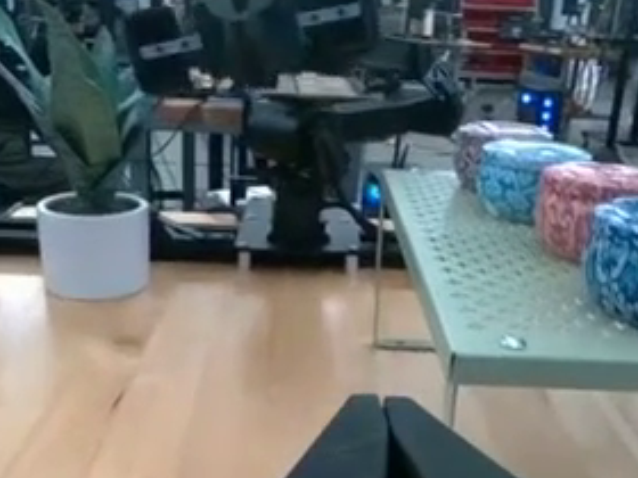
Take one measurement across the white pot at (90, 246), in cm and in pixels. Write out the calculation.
Physical span ≈ 9.0 cm
Edge pixels: (39, 246), (149, 246)
Span in the image = 149 − 39 = 110 px
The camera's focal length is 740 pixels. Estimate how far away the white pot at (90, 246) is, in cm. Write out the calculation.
Distance = focal length × physical span / span in the image = 740 × 9.0 / 110 = 60.5 cm
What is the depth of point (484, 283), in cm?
31.5
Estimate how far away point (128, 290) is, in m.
0.640
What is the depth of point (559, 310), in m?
0.286
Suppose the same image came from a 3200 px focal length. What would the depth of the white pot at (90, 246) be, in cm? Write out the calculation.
Distance = focal length × physical span / span in the image = 3200 × 9.0 / 110 = 261.8 cm
